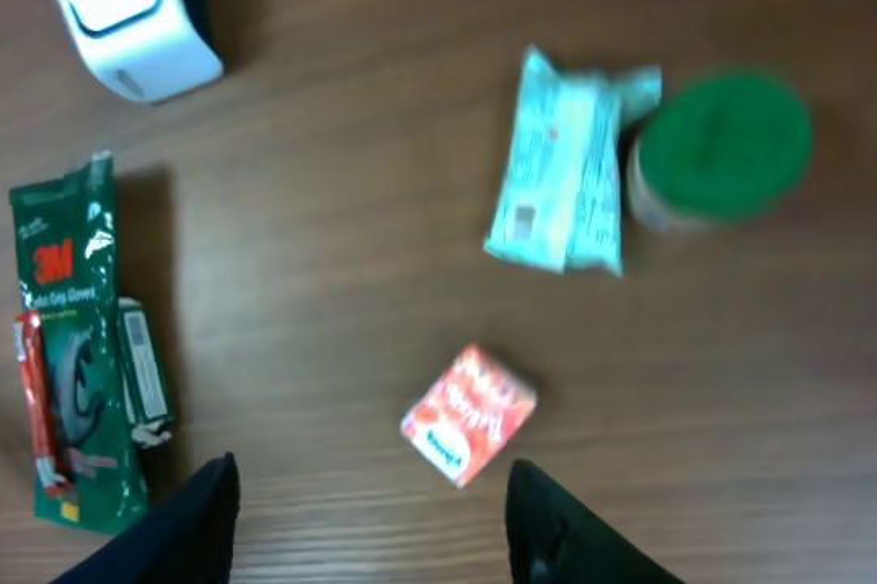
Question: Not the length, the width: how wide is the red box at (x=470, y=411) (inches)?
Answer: The true width of the red box at (x=470, y=411) is 3.0 in.

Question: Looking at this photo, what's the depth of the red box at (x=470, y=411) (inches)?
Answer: The red box at (x=470, y=411) has a depth from the camera of 12.9 in.

